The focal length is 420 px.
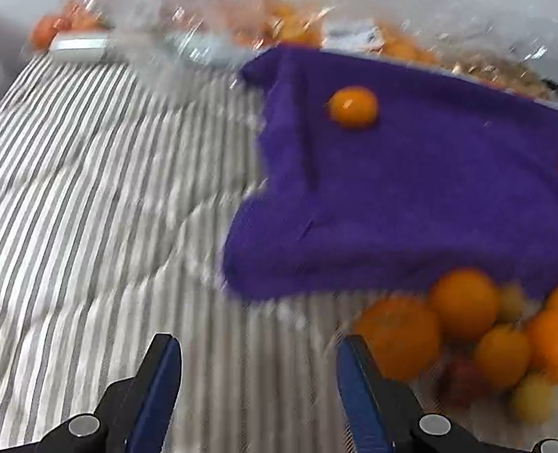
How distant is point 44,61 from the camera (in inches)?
13.35

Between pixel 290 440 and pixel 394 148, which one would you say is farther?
pixel 394 148

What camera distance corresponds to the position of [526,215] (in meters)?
0.281

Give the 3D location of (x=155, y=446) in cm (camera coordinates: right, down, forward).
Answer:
(-2.7, 4.8, 8.0)

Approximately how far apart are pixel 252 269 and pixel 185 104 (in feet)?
0.583

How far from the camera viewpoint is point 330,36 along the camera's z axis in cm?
38.1

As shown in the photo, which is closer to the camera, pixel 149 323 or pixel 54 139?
pixel 149 323

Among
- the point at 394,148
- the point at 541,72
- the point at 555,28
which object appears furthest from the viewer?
the point at 541,72

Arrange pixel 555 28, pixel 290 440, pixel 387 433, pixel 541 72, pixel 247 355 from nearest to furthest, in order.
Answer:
pixel 387 433 < pixel 290 440 < pixel 247 355 < pixel 555 28 < pixel 541 72

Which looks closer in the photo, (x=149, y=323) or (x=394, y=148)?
(x=149, y=323)

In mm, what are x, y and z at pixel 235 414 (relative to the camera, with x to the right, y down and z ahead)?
(-18, 81, 167)

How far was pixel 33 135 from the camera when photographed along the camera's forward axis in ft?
0.879

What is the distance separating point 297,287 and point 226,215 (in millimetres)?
65

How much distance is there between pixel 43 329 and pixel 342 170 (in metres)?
0.205

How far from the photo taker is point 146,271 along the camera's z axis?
0.209 metres

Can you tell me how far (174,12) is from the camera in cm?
32.5

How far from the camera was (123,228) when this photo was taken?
0.226 meters

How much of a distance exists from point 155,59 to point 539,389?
36.1 cm

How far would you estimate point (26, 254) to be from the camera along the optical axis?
0.202m

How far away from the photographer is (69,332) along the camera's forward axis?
0.584ft

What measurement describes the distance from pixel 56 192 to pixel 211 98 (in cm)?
14.6

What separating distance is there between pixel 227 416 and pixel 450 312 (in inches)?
4.61

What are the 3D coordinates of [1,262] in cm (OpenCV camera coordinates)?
(-15.3, 1.9, 19.5)
